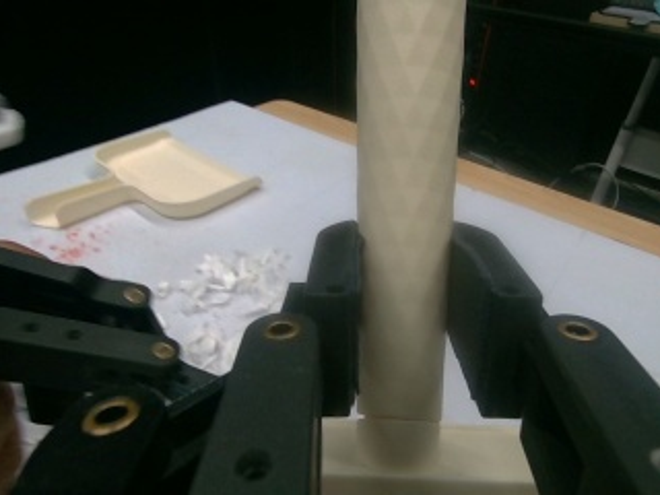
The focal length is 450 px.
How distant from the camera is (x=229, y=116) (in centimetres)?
62.9

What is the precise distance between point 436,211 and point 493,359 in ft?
0.103

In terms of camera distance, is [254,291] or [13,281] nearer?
[13,281]

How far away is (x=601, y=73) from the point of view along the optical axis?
4.690 feet

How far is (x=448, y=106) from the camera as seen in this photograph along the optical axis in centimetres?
8.7

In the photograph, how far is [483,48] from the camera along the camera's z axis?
1760mm

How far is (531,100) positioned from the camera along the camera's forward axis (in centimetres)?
167.9

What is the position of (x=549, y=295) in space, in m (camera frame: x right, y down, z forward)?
(0.176, 0.039, 0.345)

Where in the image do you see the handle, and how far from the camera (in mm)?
(409, 155), 88 mm

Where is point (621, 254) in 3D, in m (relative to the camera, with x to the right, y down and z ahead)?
(0.267, 0.007, 0.388)

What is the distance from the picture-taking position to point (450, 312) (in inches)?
3.71

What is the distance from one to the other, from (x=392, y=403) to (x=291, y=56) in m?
1.379

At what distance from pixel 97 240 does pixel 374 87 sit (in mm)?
376

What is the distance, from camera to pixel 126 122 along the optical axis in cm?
100.8

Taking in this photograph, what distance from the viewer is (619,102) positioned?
1.405 meters

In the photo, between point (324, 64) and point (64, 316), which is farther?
point (324, 64)

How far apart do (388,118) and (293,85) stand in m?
1.384

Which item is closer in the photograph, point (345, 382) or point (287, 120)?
point (345, 382)
